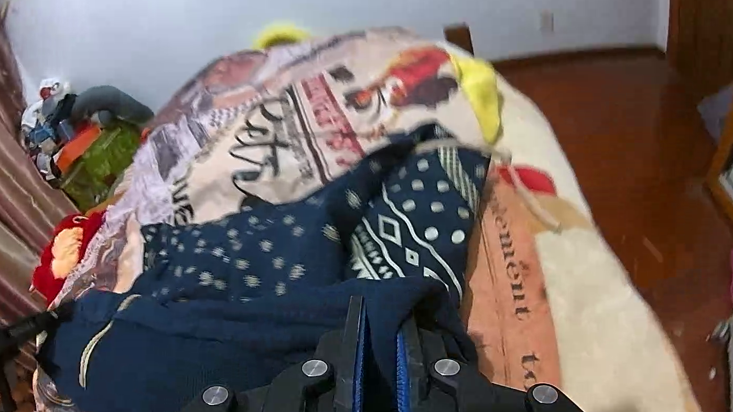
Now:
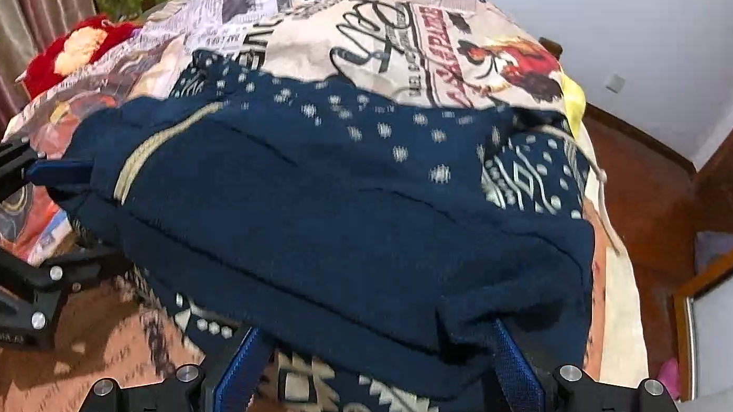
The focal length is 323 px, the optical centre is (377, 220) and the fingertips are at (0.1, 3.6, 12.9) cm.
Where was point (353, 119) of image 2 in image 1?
[242, 248]
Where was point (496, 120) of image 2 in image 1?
[349, 183]
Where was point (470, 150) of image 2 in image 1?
[321, 238]
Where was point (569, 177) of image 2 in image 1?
[446, 193]
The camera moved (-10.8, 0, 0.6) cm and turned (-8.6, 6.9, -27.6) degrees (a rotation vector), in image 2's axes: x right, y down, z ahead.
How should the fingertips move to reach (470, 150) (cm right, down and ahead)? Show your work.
Match in image 1: (321, 238)
Lens distortion: small
Without the rotation = (321, 238) rotated by (8.6, -6.9, 27.6) degrees = (290, 152)
Parallax in x = 290 − 470 = -180 px
Pixels from centre = 290 − 377 = -87 px
Depth = (focal length × move right − pixels from centre × move ahead) / parallax = (323 × (-10.8) − (-87) × 0.6) / (-180) = (-3488.4 − (-52.2)) / (-180) = -3436.2 / (-180) = 19.1 cm
Right of the camera ≈ 5.7 cm
Down from the camera ≈ -4.4 cm
From the fingertips = (right, down, depth) − fingertips = (5.7, -4.4, 19.1) − (0.1, 3.6, 12.9) = (5.6, -8.0, 6.2) cm
If I closed now, would that point be between the fingertips? no
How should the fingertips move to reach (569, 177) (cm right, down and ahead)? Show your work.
Match in image 1: (446, 193)
Lens distortion: too large to triangulate
Depth by eye ≈ 20.1 cm
Right of the camera ≈ 13.7 cm
Down from the camera ≈ -3.1 cm
From the fingertips = (right, down, depth) − fingertips = (13.7, -3.1, 20.1) − (0.1, 3.6, 12.9) = (13.6, -6.7, 7.2) cm
If I closed now, would that point be between the fingertips? no
